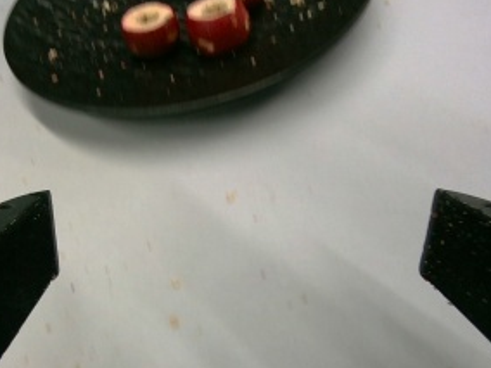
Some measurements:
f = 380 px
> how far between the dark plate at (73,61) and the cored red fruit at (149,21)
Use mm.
46
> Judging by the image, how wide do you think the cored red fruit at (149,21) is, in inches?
1.1
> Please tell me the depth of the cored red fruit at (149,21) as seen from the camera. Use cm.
18.7
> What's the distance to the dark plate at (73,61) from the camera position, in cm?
19.7
